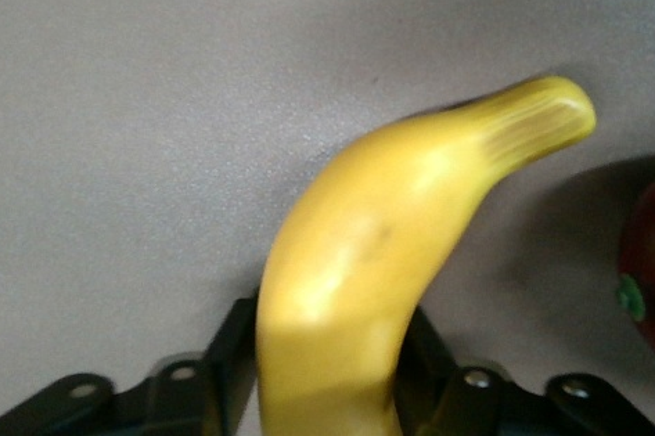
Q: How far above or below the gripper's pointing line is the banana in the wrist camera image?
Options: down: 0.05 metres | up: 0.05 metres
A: up: 0.05 metres
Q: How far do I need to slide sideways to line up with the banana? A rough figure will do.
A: Right: 0.01 metres.
